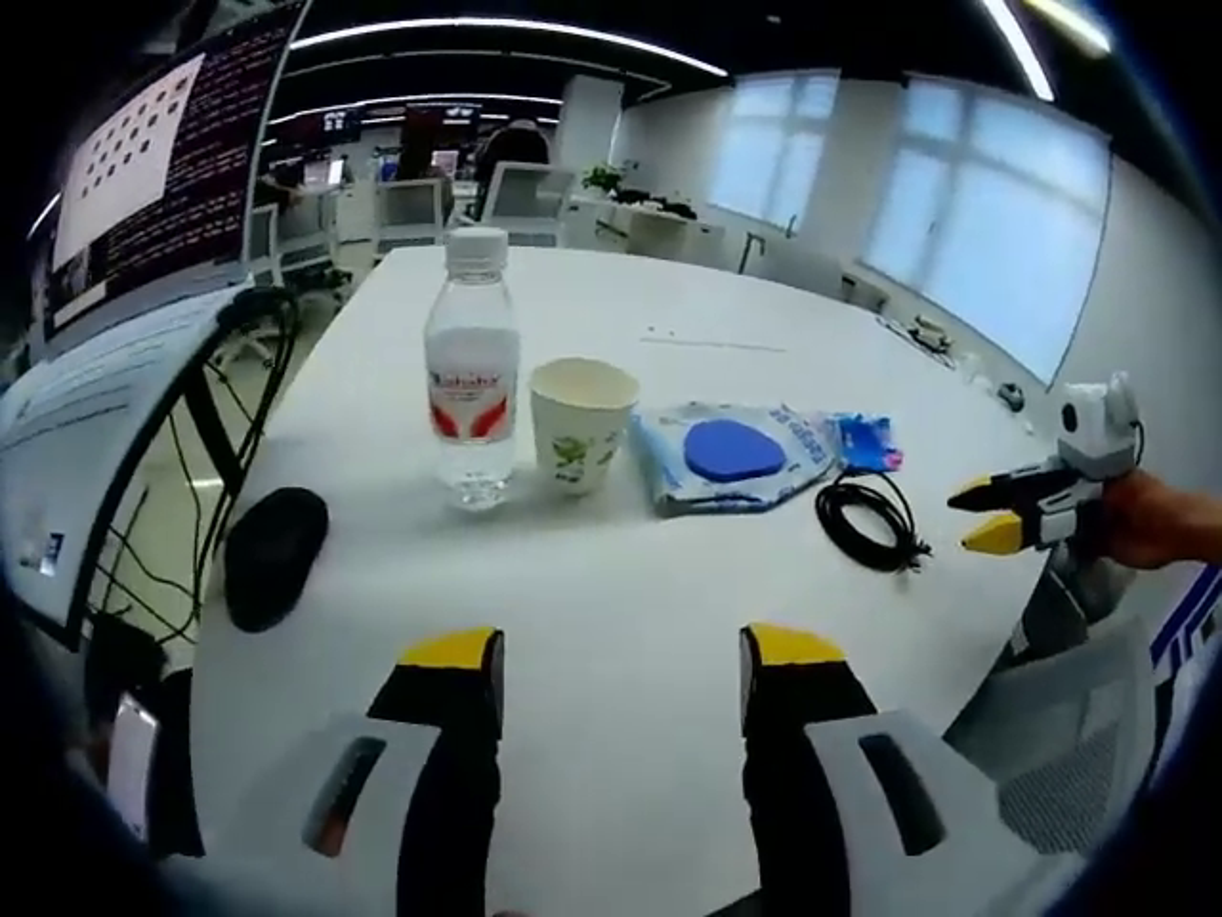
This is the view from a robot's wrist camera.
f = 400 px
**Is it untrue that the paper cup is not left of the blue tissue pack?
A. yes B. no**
A

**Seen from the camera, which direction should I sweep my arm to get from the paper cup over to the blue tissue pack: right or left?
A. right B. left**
A

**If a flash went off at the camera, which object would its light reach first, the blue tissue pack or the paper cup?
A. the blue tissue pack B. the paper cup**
B

